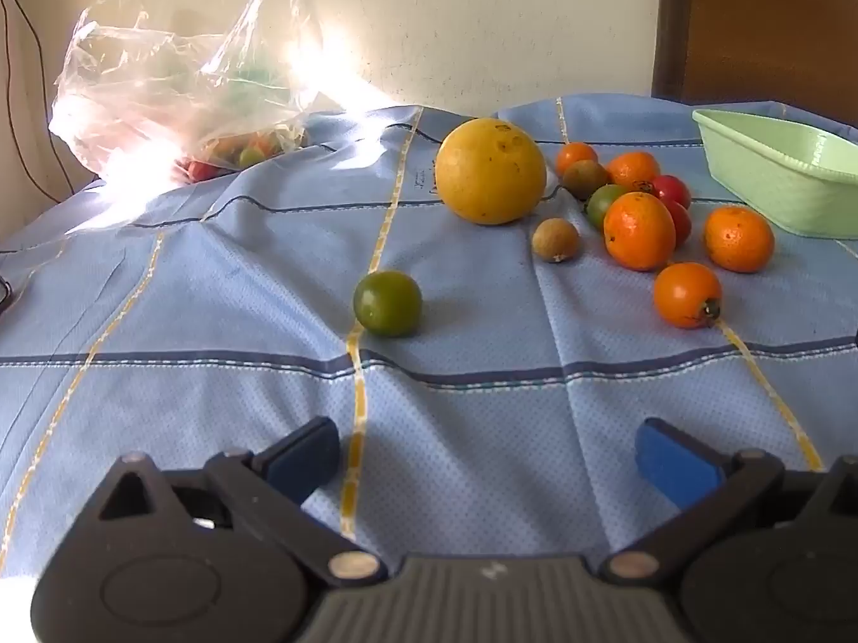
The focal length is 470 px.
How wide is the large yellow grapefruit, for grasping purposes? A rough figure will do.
Approximately 6 cm.
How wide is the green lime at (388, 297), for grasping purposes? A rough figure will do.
Approximately 3 cm.
